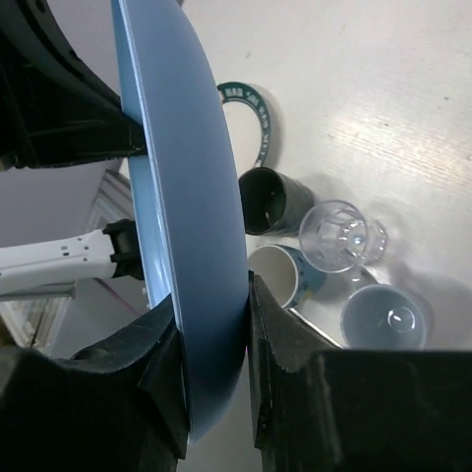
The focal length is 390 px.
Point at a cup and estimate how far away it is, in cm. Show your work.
Pixel: (291, 279)
Edges: (259, 247), (309, 296)
Size in the image = √((309 - 259)² + (296 - 247)²) = 70 px
Physical size ≈ 8.5 cm
Depth = focal length × physical size / size in the image = 390 × 8.5 / 70 = 47.4 cm
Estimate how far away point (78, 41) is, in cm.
69.7
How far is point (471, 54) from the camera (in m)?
0.442
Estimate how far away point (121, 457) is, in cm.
6.2
